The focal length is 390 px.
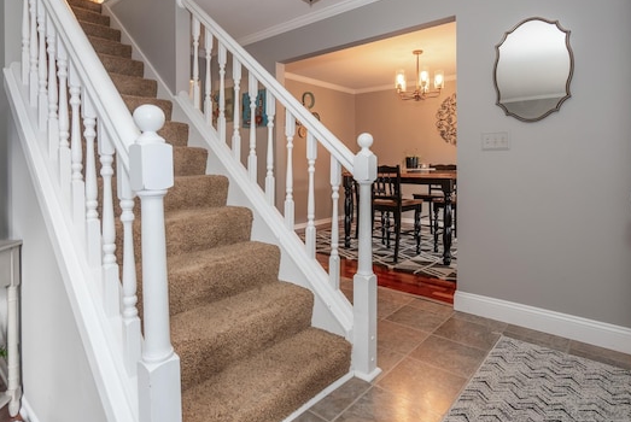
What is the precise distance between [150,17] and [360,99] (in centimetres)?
484

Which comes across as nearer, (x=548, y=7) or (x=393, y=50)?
(x=548, y=7)

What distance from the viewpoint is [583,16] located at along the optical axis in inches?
85.1

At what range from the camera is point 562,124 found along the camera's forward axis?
2273 mm

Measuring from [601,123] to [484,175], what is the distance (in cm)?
68

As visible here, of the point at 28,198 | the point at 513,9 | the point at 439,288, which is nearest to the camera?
the point at 28,198

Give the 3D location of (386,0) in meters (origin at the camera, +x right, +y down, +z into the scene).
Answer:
(0.55, -1.62, 2.96)

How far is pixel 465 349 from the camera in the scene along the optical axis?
86.3 inches

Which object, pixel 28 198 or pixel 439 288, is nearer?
pixel 28 198

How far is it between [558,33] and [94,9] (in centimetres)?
402

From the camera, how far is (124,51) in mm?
3317

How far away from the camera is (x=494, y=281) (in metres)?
2.59

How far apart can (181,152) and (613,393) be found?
8.35 feet

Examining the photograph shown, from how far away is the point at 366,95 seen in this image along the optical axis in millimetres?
7332

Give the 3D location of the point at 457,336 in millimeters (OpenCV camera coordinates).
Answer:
(853, 754, 2346)

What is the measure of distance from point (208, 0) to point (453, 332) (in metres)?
3.11

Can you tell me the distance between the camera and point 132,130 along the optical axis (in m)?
1.04

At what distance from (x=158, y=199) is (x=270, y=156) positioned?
1.30 m

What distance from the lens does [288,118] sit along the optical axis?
2.16 meters

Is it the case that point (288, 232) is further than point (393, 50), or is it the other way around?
point (393, 50)

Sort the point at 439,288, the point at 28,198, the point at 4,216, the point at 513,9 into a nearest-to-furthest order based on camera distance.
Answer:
1. the point at 28,198
2. the point at 4,216
3. the point at 513,9
4. the point at 439,288

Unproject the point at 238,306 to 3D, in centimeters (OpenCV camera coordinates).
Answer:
(-35, 44, 178)

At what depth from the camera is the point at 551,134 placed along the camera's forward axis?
231 cm
